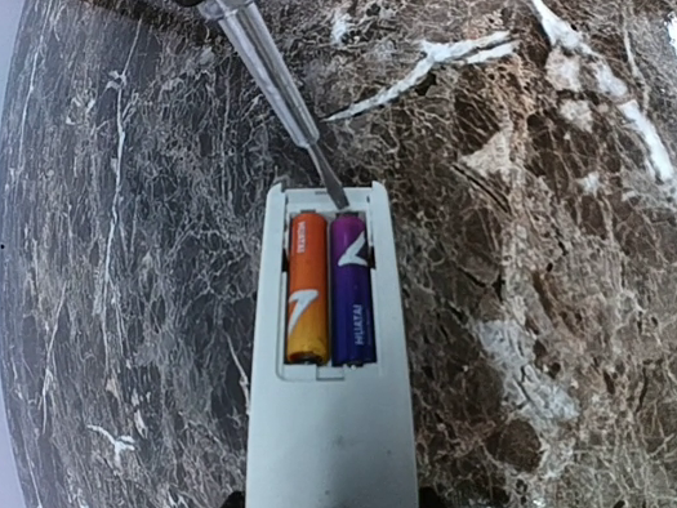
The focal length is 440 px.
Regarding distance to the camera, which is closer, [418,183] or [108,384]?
[418,183]

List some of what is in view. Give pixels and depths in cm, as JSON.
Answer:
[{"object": "white remote control", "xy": [330, 468], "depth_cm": 8.1}]

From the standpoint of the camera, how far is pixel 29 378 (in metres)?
0.346

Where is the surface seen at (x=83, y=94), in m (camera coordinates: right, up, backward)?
(-0.195, 0.126, -0.288)

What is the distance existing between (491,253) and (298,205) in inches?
2.24

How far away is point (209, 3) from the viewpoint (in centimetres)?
7.2

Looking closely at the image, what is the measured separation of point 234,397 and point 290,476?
105 millimetres

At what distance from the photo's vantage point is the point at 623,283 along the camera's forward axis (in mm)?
100

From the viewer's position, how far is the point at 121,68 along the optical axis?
0.253 metres

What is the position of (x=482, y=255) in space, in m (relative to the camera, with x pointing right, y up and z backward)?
(0.042, 0.000, -0.123)

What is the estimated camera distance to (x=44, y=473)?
33.6 cm

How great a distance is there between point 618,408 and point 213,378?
15.8 cm

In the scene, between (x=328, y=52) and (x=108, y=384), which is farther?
(x=108, y=384)

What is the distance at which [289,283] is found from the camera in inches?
4.33

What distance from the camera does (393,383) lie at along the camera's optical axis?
9.3 centimetres

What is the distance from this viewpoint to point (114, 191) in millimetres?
243

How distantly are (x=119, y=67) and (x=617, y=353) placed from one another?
31.0cm

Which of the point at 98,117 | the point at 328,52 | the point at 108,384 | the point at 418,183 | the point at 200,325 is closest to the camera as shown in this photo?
the point at 418,183
